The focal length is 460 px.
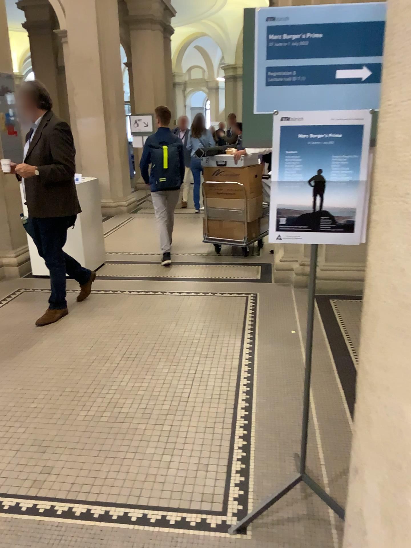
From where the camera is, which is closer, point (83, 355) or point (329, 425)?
point (329, 425)

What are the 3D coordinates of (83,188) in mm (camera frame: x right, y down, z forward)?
(-1278, -874, 4738)

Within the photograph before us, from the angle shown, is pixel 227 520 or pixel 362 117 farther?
pixel 227 520

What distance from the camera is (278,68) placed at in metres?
1.39

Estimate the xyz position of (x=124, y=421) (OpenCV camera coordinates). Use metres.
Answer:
(-0.44, 0.79, 2.42)

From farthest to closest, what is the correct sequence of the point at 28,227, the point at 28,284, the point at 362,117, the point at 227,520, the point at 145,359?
the point at 28,284 → the point at 28,227 → the point at 145,359 → the point at 227,520 → the point at 362,117

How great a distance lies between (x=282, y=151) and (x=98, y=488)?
1.58 metres

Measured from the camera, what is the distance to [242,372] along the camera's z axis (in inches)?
114

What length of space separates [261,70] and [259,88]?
0.05 m

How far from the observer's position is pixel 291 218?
59.3 inches

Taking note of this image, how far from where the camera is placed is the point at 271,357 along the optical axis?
3059mm

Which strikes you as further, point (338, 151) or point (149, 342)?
point (149, 342)

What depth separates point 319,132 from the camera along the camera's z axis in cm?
142

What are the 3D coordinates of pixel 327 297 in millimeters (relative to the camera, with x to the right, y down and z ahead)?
(1089, 226, 4094)

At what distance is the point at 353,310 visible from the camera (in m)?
3.87

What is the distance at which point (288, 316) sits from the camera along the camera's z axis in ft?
12.3

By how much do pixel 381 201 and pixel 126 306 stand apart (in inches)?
135

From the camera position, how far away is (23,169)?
3.64 metres

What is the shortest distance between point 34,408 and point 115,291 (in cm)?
192

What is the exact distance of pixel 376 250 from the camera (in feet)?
2.68

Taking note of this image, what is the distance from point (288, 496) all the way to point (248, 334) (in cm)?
160

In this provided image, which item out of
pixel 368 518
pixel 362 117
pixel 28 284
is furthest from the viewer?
pixel 28 284

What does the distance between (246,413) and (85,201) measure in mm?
3101
